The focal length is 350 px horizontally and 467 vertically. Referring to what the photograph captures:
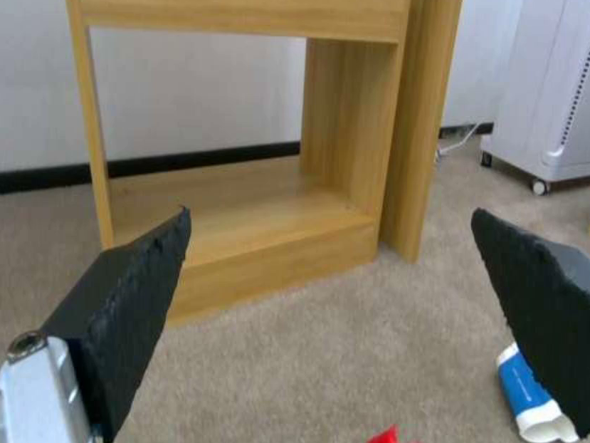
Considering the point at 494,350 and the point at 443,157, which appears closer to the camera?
the point at 494,350

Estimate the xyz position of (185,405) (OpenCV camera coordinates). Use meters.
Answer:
(-0.167, 0.210, 0.525)

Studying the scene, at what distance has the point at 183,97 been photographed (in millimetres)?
1093

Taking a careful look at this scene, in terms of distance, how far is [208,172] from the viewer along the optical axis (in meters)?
0.932

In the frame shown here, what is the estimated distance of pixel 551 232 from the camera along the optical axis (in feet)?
3.293

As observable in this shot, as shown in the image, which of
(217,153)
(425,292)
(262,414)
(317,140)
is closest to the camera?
(262,414)

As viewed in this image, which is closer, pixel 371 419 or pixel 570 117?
pixel 371 419

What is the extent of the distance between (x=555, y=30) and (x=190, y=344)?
1.313 meters

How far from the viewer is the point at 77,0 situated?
0.432 metres

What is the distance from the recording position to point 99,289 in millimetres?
81

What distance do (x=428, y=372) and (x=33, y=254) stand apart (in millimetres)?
848

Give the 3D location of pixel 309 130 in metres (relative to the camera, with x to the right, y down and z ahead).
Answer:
(0.043, -0.195, 0.983)

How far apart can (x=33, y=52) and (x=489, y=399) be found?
1.176 meters

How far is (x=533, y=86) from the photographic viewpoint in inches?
46.53

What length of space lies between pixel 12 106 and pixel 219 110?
546mm

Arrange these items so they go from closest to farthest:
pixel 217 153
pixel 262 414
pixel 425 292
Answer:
pixel 262 414, pixel 425 292, pixel 217 153

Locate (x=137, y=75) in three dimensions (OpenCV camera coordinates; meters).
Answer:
(-0.460, -0.320, 1.016)

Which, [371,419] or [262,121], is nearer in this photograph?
[371,419]

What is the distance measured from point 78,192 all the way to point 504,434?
1104mm

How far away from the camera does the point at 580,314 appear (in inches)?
2.99

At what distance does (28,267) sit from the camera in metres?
0.739

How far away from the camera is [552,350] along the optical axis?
0.084 meters

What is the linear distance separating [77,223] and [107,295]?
3.114 ft
